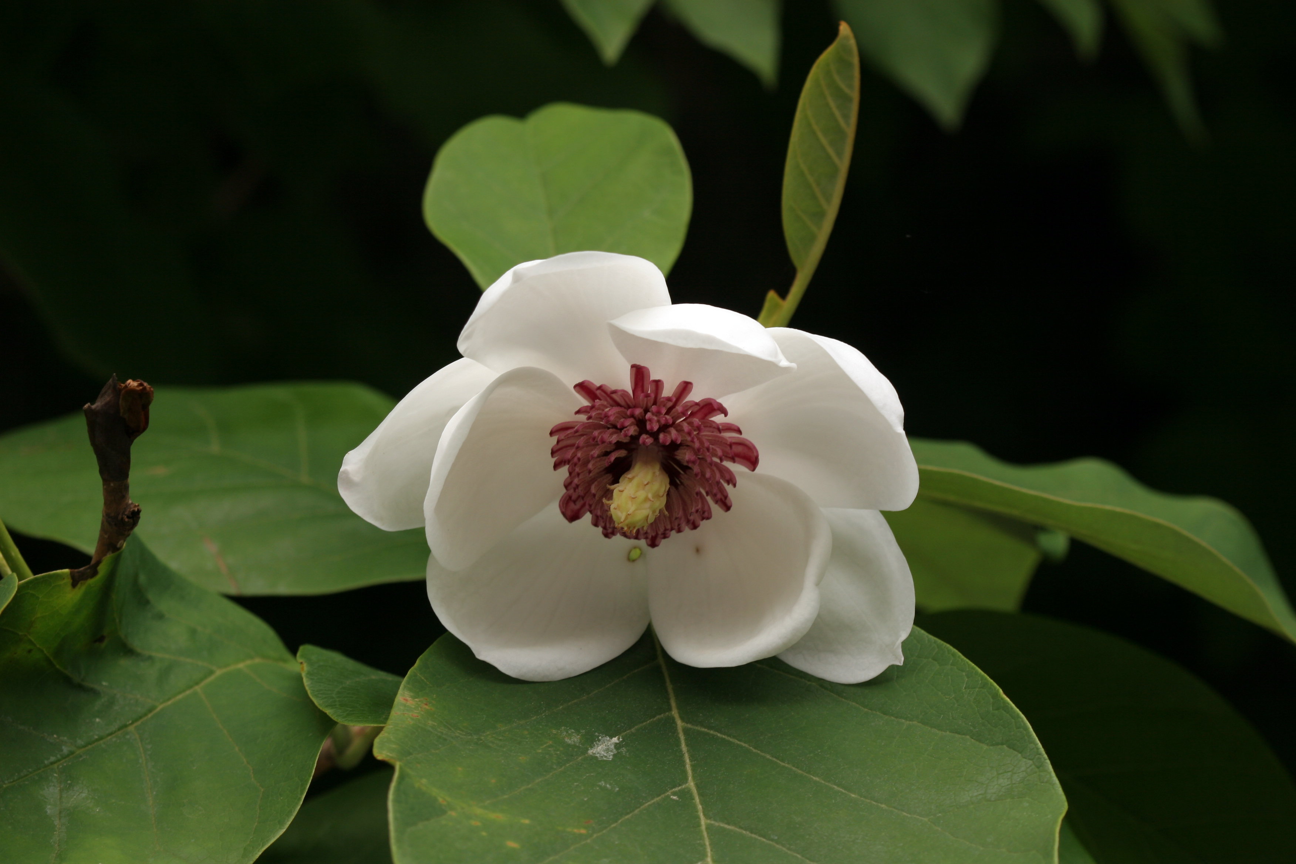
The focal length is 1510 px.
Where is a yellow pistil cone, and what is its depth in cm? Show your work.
Position in the image: (639, 492)
Opposite edges: (624, 530), (656, 455)
Apparent span = sqrt((656 - 624)^2 + (530 - 455)^2) = 82 px
Physical span ≈ 1.3 cm
Depth = focal length * physical span / apparent span = 1510 * 1.3 / 82 = 23.9 cm
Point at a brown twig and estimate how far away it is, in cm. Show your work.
Position in the image: (114, 463)
Opposite edges: (94, 577), (130, 380)
Apparent span = sqrt((130 - 94)^2 + (577 - 380)^2) = 200 px
Physical span ≈ 2.7 cm
Depth = focal length * physical span / apparent span = 1510 * 2.7 / 200 = 20.4 cm
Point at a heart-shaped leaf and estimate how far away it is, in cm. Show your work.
Position in the image: (560, 189)
Opposite edges: (423, 200), (689, 179)
Apparent span = sqrt((689 - 423)^2 + (200 - 179)^2) = 267 px
Physical span ≈ 5.4 cm
Depth = focal length * physical span / apparent span = 1510 * 5.4 / 267 = 30.5 cm
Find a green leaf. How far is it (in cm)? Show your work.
Position in the image: (817, 165)
Opposite edges: (783, 325), (845, 25)
Apparent span = sqrt((845 - 783)^2 + (325 - 25)^2) = 306 px
Physical span ≈ 5.0 cm
Depth = focal length * physical span / apparent span = 1510 * 5.0 / 306 = 24.7 cm
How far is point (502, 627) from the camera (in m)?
0.231
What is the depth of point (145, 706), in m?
0.229
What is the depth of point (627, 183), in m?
0.305
